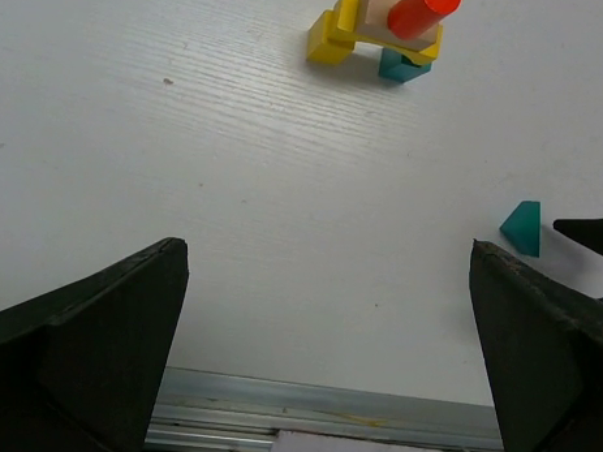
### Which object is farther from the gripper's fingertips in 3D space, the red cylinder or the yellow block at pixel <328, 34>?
the yellow block

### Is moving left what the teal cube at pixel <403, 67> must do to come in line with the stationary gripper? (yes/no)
yes

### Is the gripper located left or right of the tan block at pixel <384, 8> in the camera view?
left

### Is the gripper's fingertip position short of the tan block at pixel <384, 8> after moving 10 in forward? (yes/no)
no

